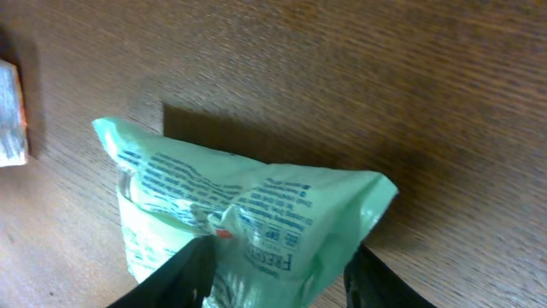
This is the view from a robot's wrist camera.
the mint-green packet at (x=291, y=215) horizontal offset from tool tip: Right 6 millimetres
